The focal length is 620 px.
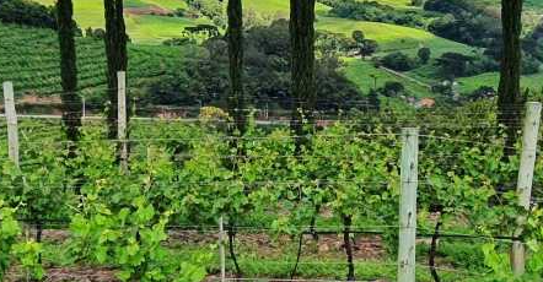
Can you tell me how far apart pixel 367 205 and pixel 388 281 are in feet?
2.52

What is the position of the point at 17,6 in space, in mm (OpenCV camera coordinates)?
(-20501, -10843, 48058)

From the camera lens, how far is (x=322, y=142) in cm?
918

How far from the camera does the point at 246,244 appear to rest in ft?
27.1

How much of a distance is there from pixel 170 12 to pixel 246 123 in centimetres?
5187

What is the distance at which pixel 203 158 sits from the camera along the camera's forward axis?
776cm

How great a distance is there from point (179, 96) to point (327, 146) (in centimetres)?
2990

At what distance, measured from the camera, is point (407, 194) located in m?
4.65

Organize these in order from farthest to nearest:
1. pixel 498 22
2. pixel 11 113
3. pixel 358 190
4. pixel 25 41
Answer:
pixel 498 22
pixel 25 41
pixel 11 113
pixel 358 190

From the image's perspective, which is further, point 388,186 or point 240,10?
point 240,10

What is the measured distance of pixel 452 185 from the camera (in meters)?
6.25

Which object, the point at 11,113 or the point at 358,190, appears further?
the point at 11,113

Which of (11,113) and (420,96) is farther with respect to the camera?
(420,96)

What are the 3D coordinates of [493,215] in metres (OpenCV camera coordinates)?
(2.02, 0.67, 5.95)

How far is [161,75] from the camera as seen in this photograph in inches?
1685

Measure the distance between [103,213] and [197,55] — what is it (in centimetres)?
4236

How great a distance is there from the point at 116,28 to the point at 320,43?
147ft

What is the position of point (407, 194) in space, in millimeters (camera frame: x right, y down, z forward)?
(978, 382, 4651)

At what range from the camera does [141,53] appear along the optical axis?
1851 inches

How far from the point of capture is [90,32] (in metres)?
51.0

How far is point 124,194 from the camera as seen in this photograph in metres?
6.26

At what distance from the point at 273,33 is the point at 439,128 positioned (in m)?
33.5

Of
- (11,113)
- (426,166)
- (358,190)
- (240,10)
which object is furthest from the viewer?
(240,10)
